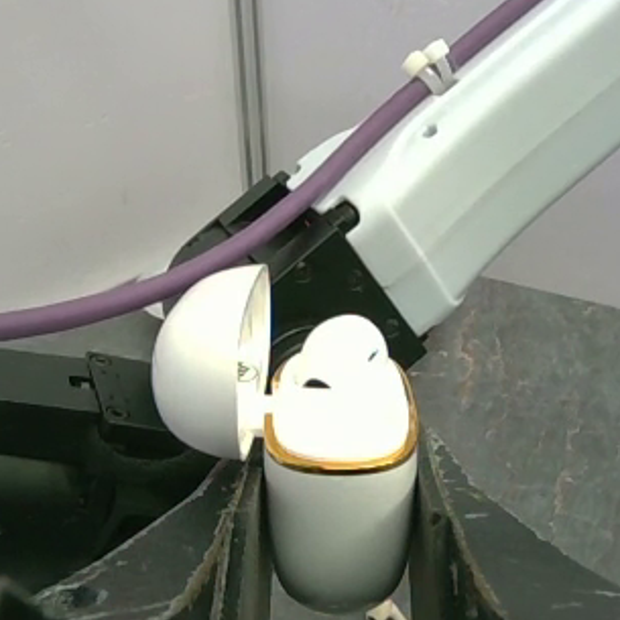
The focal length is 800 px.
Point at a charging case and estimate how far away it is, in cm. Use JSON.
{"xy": [336, 423], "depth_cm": 11.2}
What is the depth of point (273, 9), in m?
0.974
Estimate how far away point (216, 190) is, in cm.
105.1
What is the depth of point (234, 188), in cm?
108.2
